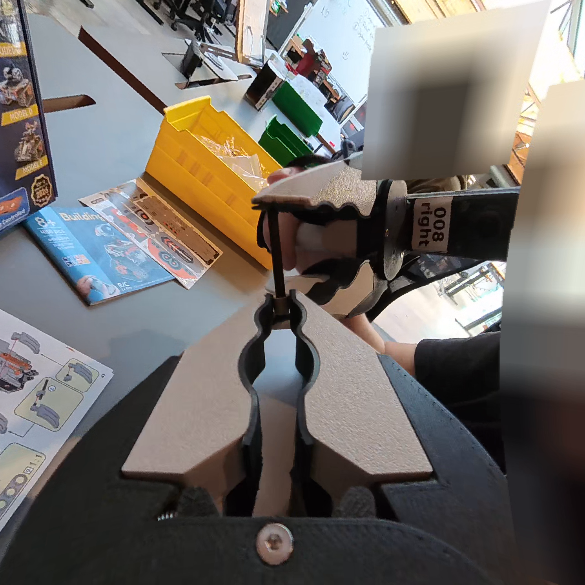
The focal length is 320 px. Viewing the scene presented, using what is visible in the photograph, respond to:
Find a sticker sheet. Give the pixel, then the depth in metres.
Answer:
[168,232], 0.472 metres

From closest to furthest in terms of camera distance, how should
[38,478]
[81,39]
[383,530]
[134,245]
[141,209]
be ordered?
[383,530] < [38,478] < [134,245] < [141,209] < [81,39]

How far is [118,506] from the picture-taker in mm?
54

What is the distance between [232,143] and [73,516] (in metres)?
0.676

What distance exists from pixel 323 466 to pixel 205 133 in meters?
0.718

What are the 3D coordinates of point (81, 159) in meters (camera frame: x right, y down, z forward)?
(-0.285, -0.174, 0.442)

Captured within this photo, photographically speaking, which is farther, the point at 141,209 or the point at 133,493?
the point at 141,209

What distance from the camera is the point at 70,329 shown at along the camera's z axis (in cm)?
28.8

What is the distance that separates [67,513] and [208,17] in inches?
212.46

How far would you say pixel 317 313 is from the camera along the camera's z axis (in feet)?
0.379

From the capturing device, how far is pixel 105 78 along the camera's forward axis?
0.624 m

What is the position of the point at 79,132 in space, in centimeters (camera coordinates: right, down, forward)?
(-30.6, -22.5, 47.5)

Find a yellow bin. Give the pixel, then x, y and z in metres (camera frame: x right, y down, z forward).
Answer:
(201, 159), at (-0.138, -0.197, 0.501)

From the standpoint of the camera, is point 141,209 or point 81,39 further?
point 81,39

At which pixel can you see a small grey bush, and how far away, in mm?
[280,311], 139 mm

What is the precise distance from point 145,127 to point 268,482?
0.637m

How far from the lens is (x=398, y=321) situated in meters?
3.438

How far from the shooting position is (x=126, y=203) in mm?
447

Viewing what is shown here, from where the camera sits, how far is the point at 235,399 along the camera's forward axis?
0.078 metres

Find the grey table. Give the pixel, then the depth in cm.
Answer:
[103,138], 50.5 cm

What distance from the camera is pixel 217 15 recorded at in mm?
4031

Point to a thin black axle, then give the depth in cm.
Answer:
(273, 250), 13.7 cm
